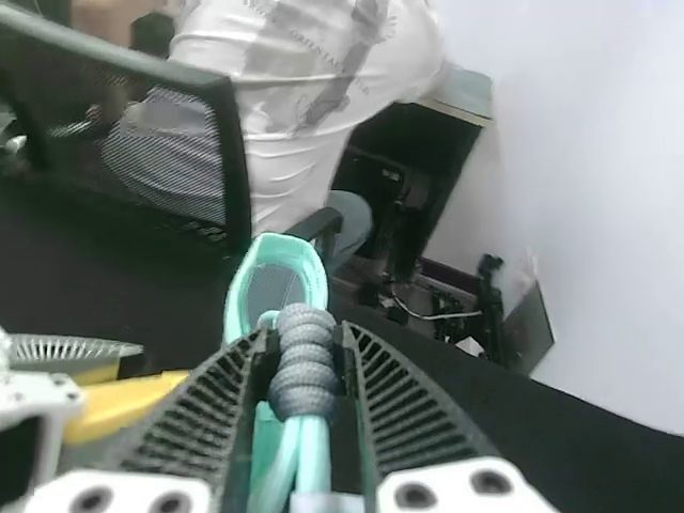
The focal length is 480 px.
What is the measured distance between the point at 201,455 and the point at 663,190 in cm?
92.5

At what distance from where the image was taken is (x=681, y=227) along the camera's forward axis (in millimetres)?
739

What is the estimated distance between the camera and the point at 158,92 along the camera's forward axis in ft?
1.625

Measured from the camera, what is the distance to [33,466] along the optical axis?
6.43 inches

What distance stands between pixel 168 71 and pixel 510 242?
1.075m

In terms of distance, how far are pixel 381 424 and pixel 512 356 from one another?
3.647 ft

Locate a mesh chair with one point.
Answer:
[140, 140]

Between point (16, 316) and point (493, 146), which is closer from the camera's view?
point (16, 316)

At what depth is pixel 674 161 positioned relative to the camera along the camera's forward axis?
2.615 ft

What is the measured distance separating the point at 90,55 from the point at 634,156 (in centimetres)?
90.6

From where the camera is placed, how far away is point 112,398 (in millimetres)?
188

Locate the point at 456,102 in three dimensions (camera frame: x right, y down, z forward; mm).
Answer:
(288, -355, 1162)

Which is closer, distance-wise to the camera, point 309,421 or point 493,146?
point 309,421

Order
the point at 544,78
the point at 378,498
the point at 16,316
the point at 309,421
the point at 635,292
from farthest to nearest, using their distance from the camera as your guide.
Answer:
the point at 544,78 → the point at 635,292 → the point at 16,316 → the point at 309,421 → the point at 378,498

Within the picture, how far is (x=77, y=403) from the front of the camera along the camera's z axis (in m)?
0.169

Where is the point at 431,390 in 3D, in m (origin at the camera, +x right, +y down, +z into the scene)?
(0.020, 0.029, 0.100)

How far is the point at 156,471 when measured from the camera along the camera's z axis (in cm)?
8.1

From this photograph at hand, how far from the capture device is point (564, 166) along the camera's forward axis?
114.9cm

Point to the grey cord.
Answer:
(305, 369)
